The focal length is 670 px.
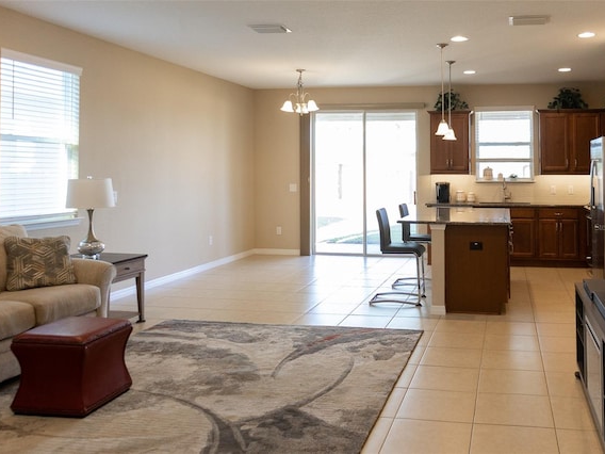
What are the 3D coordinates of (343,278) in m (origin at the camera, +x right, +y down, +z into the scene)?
(0.50, 0.64, 8.27)

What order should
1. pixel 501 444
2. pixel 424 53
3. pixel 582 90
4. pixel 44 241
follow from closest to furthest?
pixel 501 444 < pixel 44 241 < pixel 424 53 < pixel 582 90

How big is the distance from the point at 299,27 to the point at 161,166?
2.57 metres

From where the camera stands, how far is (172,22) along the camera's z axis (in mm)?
6029

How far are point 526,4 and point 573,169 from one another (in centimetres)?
467

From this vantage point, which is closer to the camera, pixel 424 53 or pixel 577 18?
pixel 577 18

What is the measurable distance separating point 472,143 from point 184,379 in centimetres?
714

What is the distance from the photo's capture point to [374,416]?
3.45 metres

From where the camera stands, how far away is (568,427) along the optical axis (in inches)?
130

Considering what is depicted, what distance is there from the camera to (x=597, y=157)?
287 inches

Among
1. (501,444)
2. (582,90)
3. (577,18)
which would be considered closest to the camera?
(501,444)

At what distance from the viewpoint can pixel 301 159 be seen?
34.9 ft

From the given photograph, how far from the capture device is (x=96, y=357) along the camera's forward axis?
11.6 feet

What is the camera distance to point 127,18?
5.83m

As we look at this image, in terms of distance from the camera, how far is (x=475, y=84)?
9.96m

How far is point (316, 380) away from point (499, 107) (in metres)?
7.07

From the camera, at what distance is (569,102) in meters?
9.44

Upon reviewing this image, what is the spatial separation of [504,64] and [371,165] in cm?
290

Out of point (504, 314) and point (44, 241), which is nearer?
point (44, 241)

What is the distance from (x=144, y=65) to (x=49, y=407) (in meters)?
4.84

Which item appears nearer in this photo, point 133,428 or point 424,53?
point 133,428

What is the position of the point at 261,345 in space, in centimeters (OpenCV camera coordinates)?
(-30, 87, 490)

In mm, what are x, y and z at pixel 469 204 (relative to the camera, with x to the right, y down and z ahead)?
(2413, -332, 9766)
